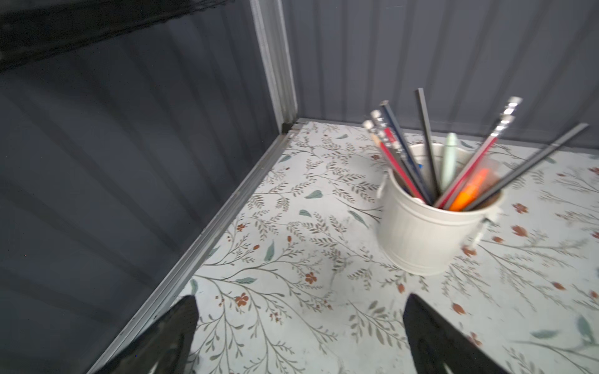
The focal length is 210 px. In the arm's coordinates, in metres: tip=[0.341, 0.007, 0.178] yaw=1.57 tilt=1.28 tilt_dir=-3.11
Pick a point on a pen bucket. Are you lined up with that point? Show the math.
Pen bucket: pixel (423, 232)
Where the gripper would land, going straight down: (321, 368)
Offset right in the picture ≈ 0.110 m
Offset up in the picture ≈ 0.083 m
Picture right, in the arm's axes = (cos(yaw), sin(yaw)) = (cos(1.57), sin(1.57)) = (0.001, 1.000)
Picture up, in the arm's axes = (-sin(yaw), cos(yaw)) = (-1.000, 0.001)
Move = offset right * picture right + offset up * picture up = 0.110 * (0.001, 1.000) + 0.083 * (-1.000, 0.001) = (-0.083, 0.110) m
Target = tip + move = (0.341, 0.007) + (-0.083, 0.110) = (0.258, 0.117) m
Distance to move = sqrt((-0.083)^2 + 0.110^2) = 0.138 m
Lined up (within 0.02 m)? 0.138 >= 0.02, so no
